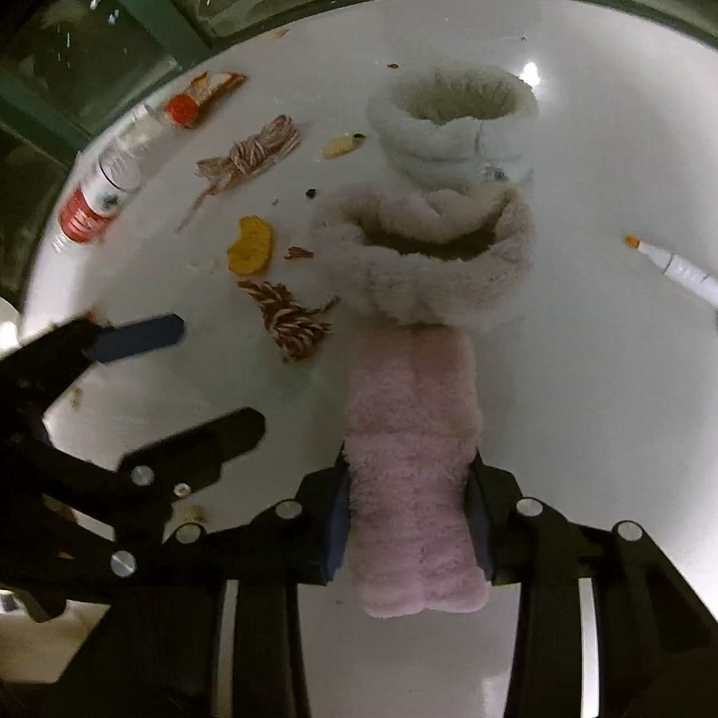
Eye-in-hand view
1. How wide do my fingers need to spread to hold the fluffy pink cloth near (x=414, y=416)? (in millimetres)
34
